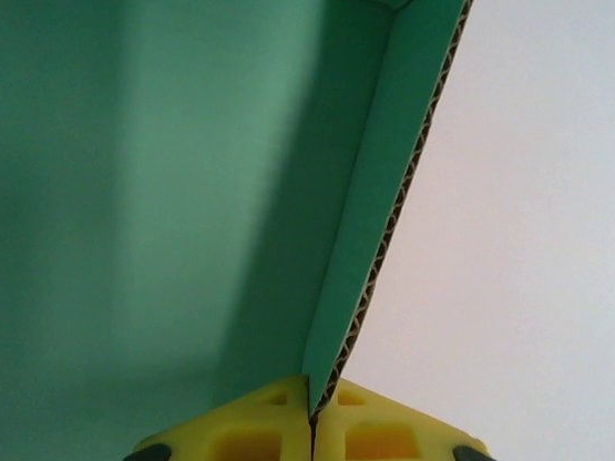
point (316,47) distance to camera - 101 mm
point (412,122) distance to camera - 77 mm
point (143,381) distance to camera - 110 mm
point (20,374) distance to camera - 106 mm
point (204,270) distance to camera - 107 mm
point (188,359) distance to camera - 110 mm
